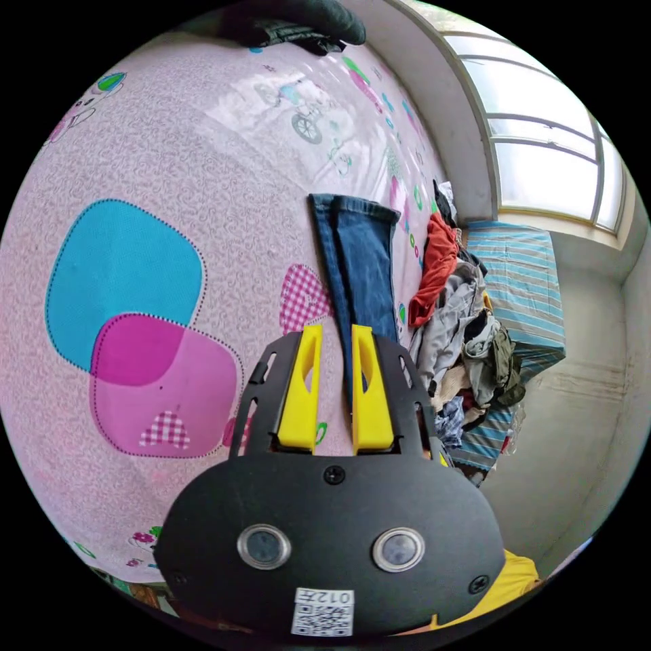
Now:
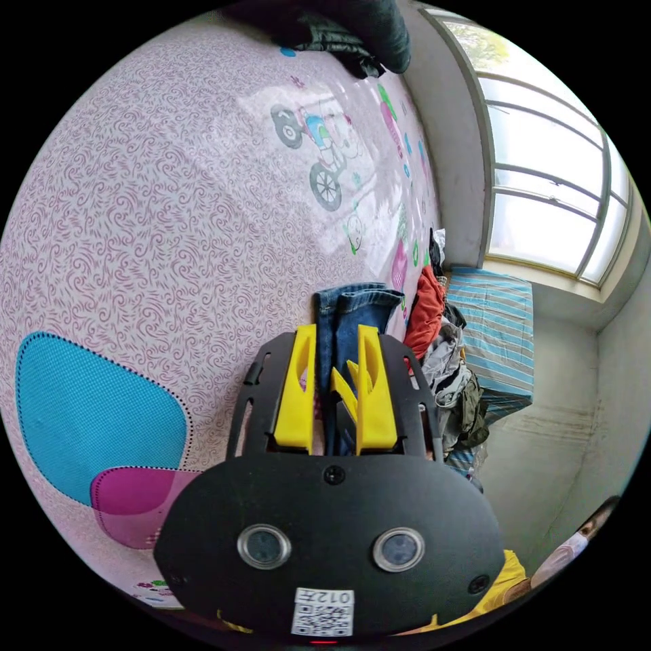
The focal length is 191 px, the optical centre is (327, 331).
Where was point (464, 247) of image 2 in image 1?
[476, 200]
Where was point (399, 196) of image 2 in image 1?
[384, 141]
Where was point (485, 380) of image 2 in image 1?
[516, 333]
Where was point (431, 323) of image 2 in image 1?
[445, 260]
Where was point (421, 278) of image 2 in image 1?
[430, 222]
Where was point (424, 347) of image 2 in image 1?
[441, 281]
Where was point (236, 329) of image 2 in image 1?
[243, 212]
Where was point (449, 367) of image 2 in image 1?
[473, 309]
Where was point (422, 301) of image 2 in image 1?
[434, 241]
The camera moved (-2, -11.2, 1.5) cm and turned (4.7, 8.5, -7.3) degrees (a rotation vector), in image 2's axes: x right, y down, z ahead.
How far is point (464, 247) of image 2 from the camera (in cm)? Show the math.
Same point in image 1: (476, 200)
Lens distortion: too large to triangulate
Depth by eye ≈ 153.9 cm
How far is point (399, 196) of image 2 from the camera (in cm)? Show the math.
Same point in image 1: (384, 141)
Lens distortion: too large to triangulate
Depth by eye ≈ 39.2 cm
